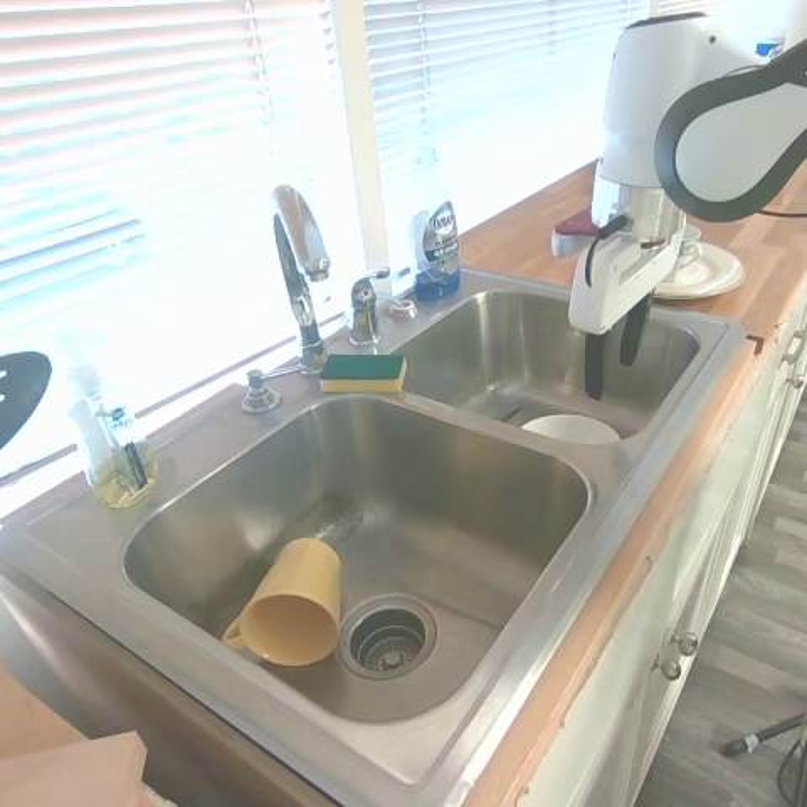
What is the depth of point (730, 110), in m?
0.453
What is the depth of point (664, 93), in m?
0.544
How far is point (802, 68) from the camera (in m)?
0.430
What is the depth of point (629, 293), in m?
0.645
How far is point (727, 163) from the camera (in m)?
0.463
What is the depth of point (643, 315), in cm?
73.1
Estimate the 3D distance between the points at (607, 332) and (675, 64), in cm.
23.6
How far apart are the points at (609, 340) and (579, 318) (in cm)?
6.3
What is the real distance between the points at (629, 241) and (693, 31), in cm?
17.2
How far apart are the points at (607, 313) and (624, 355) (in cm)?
16.6
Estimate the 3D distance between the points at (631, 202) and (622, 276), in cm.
6.7
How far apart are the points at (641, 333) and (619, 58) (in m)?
0.292
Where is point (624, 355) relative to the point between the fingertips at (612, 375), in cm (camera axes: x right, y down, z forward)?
1.9, -2.4, 2.6
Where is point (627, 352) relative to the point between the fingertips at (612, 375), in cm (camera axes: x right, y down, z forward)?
2.2, -2.8, 2.1
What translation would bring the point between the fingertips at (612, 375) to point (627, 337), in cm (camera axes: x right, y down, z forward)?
2.0, -4.5, 1.2
